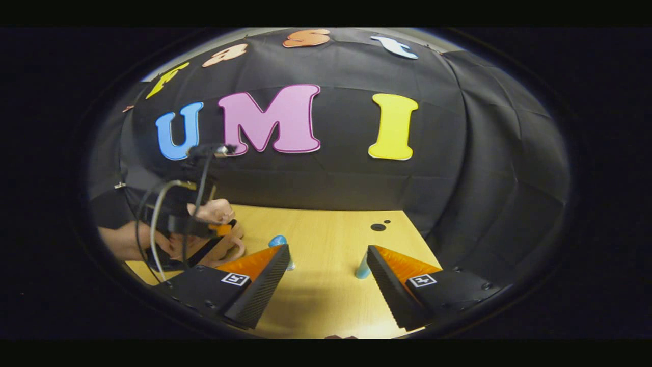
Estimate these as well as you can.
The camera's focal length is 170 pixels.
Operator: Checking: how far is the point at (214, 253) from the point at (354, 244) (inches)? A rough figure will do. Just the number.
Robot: 16
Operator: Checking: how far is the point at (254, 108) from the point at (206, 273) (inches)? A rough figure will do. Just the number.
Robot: 22
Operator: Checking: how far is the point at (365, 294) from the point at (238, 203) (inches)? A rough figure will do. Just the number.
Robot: 25
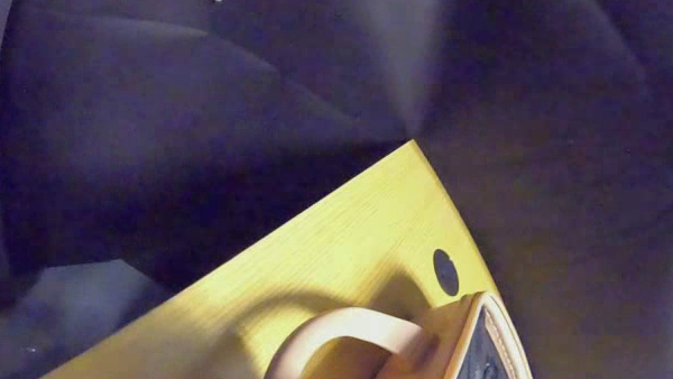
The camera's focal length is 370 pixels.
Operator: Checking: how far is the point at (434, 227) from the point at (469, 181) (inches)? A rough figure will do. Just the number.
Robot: 3
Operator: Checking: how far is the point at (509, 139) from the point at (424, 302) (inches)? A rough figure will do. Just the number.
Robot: 8
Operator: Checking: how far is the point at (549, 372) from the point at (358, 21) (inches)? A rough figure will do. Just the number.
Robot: 22
